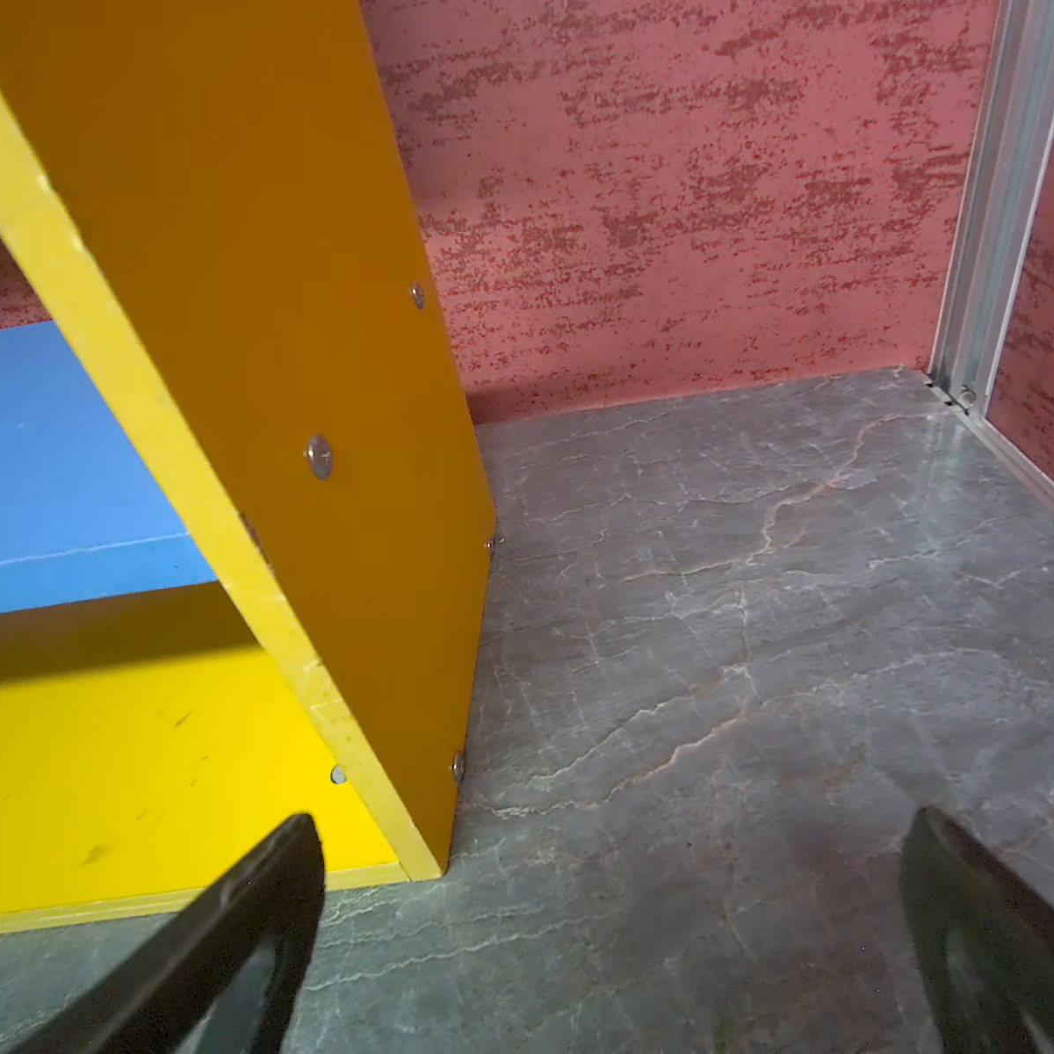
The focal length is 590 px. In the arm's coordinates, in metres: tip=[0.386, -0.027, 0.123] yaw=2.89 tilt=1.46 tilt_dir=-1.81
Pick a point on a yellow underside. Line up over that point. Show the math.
Yellow underside: pixel (41, 766)
Where the gripper would land: below the image
Gap right in the image ≈ -0.250 m
Gap up in the image ≈ 0.106 m
Image right, in the arm's axes = (cos(yaw), sin(yaw)) = (cos(2.89), sin(2.89)) = (-0.969, 0.249)
Image up, in the arm's axes = (-sin(yaw), cos(yaw)) = (-0.249, -0.969)
Move = gap right * image right + gap up * image up = -0.250 * (-0.969, 0.249) + 0.106 * (-0.249, -0.969) = (0.216, -0.165) m
Target = tip + move = (0.386, -0.027) + (0.216, -0.165) = (0.602, -0.192) m
Length of the move = sqrt(0.216^2 + (-0.165)^2) = 0.272 m
Lined up before moving (within 0.02 m)? 0.272 >= 0.02, so no
